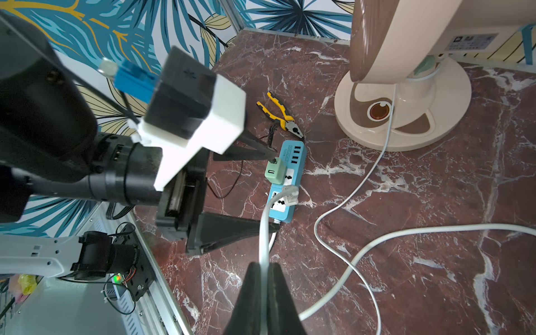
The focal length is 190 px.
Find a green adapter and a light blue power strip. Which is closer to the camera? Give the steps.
Green adapter: at (276, 169), depth ~ 35.0 cm
Light blue power strip: at (293, 155), depth ~ 39.8 cm
Comparison: 35.0 < 39.8
Closer: green adapter
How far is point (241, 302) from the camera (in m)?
0.069
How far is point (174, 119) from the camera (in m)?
0.095
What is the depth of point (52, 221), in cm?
61.0
